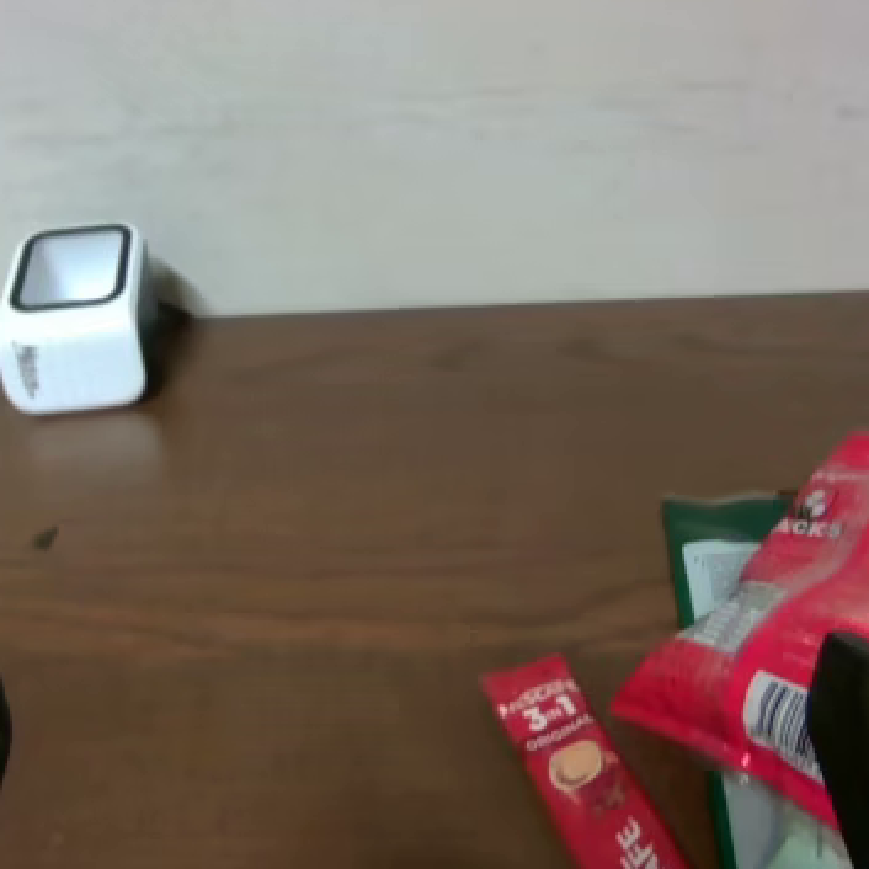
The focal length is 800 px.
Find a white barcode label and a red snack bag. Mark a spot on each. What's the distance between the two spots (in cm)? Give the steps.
White barcode label: at (779, 700), depth: about 23.0 cm
Red snack bag: at (614, 833), depth: about 23.8 cm
Difference in the image plane: about 6.2 cm
Depth difference = 23.8 - 23.0 = 0.8 cm
Distance = sqrt(difference in the image plane^2 + depth difference^2) = sqrt(6.2^2 + 0.8^2) = 6.3 cm
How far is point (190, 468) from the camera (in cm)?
44.7
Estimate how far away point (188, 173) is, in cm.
57.9
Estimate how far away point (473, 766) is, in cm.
27.6
